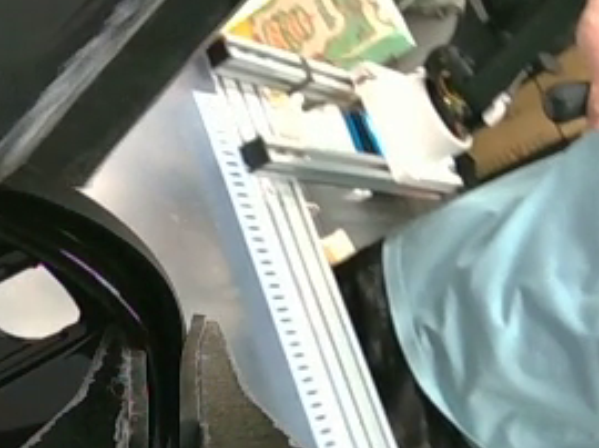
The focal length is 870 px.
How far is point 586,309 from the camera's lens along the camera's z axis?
941mm

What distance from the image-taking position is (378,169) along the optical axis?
0.983m

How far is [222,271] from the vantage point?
0.716 meters

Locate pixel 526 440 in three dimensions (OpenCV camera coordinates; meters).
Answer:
(0.241, 0.233, 0.975)

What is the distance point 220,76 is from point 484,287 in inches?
14.82

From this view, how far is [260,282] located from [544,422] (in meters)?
0.400

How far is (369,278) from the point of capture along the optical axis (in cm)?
106.4

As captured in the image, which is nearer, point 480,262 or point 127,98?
point 127,98

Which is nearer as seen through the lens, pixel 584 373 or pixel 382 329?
pixel 584 373

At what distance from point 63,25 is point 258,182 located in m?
0.739

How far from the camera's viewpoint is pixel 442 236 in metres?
1.050

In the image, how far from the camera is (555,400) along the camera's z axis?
37.96 inches

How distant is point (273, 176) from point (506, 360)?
337 mm

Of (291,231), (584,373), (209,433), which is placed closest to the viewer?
(209,433)

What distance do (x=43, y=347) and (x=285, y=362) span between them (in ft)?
1.958

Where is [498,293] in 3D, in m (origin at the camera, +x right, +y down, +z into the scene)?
(0.212, 0.076, 0.984)

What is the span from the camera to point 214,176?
76.9 cm

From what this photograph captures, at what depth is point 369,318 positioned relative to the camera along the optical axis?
103.2 centimetres

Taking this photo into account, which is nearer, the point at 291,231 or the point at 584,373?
the point at 291,231

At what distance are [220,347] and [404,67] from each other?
1565mm

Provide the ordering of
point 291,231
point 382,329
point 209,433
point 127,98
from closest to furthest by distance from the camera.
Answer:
point 209,433 < point 127,98 < point 291,231 < point 382,329

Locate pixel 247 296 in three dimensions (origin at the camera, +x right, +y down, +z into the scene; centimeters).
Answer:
(-4.5, 6.0, 72.9)

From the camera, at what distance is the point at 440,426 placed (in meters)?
0.986
